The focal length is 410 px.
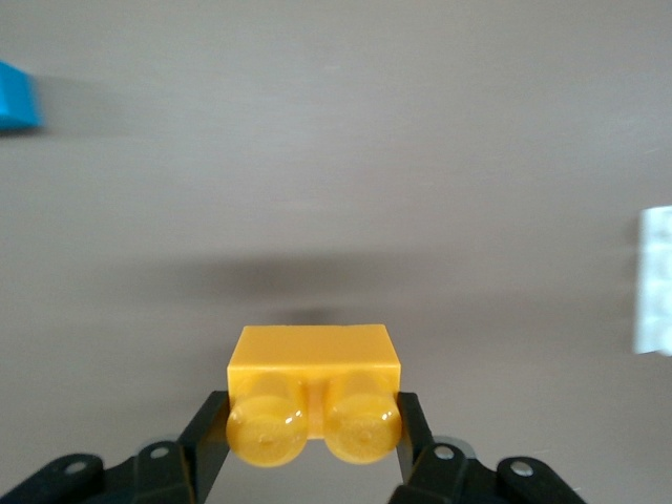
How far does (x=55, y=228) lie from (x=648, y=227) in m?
0.450

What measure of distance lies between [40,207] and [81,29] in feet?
0.371

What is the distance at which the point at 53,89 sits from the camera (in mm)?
249

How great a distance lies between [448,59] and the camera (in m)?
0.287

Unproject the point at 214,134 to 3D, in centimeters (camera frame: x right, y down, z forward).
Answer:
(-8.3, -8.1, 26.9)

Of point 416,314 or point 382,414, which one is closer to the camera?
point 382,414

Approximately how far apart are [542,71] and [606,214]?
127mm

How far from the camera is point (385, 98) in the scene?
0.933 feet

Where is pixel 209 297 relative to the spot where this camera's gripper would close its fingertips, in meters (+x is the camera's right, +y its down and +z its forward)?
(-0.081, -0.033, 0.123)

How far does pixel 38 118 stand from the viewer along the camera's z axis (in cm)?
25.0

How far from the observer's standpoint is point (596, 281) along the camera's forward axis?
339mm

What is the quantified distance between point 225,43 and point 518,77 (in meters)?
0.209

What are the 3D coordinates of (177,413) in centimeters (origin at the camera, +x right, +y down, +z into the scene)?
(-11.8, 11.5, 29.7)

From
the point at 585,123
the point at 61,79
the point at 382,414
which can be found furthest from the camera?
the point at 585,123

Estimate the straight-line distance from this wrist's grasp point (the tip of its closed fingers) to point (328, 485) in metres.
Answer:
0.205

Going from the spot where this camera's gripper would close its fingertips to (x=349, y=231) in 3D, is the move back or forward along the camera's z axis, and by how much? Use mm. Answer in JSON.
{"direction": "forward", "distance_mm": 132}

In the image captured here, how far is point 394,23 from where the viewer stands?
10.90 inches

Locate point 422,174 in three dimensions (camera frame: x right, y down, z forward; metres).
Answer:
(0.061, -0.060, 0.298)

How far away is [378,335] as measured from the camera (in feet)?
0.569

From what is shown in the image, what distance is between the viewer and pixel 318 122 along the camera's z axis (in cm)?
27.9

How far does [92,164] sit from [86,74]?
0.055m

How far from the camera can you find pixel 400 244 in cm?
30.4

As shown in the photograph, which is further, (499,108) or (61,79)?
(499,108)

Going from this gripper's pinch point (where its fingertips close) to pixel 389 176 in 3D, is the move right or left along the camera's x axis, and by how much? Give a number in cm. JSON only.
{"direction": "right", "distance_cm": 4.6}

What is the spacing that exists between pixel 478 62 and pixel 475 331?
0.667 feet

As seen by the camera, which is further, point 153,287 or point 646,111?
point 646,111

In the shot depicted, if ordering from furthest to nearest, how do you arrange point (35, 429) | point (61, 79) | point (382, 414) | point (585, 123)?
point (585, 123), point (35, 429), point (61, 79), point (382, 414)
